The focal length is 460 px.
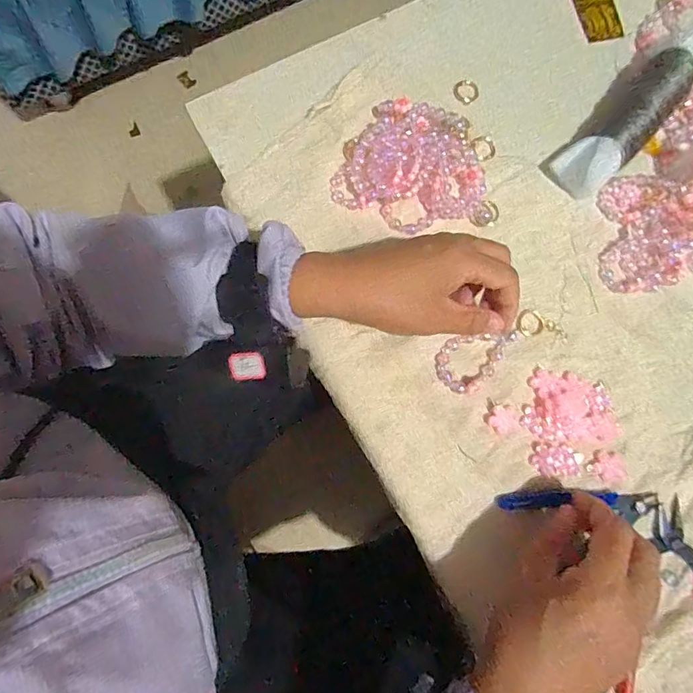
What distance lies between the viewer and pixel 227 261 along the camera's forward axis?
308 millimetres

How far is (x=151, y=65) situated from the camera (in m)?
0.978

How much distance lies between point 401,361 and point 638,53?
0.377m

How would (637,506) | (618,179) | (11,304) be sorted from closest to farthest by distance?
(11,304)
(637,506)
(618,179)

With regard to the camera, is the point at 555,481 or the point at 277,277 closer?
the point at 277,277

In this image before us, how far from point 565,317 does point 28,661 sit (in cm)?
39.3

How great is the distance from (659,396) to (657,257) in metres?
0.116

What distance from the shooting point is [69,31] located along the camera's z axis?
0.738 m

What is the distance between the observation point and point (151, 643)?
18.1 centimetres

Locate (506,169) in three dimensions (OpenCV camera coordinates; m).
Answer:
(0.145, -0.161, 0.413)

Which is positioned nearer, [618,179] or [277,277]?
[277,277]

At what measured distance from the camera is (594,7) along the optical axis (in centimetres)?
44.2

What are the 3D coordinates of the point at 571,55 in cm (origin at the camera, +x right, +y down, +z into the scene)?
(21.7, -28.2, 43.8)

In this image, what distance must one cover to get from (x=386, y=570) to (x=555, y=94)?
477mm

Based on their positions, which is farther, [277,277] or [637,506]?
[637,506]

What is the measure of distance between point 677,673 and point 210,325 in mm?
424

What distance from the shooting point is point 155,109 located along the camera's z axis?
40.82 inches

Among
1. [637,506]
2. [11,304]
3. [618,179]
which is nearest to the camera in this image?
[11,304]

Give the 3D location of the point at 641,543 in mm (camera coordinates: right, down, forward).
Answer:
(190, 126, 305)

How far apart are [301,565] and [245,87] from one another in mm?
458

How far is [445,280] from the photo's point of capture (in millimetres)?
304

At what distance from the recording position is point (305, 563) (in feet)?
1.526

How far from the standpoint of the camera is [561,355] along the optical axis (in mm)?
386
